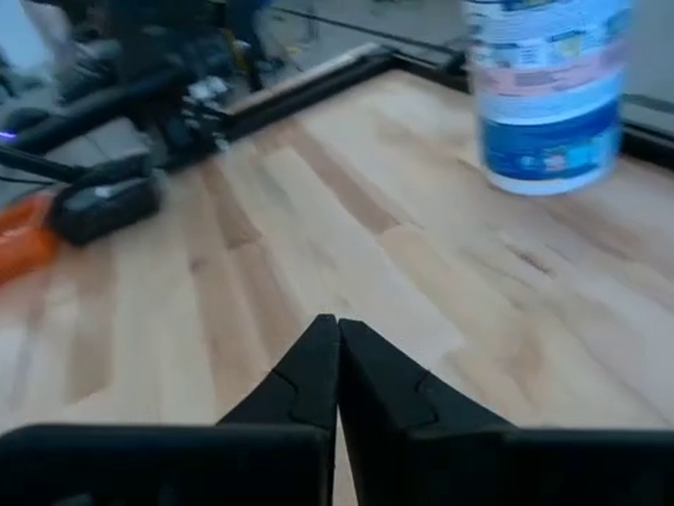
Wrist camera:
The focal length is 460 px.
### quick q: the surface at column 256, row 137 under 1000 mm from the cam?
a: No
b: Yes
b

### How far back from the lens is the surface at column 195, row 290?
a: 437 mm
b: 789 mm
a

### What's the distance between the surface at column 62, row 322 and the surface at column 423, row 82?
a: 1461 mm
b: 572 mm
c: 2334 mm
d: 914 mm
b

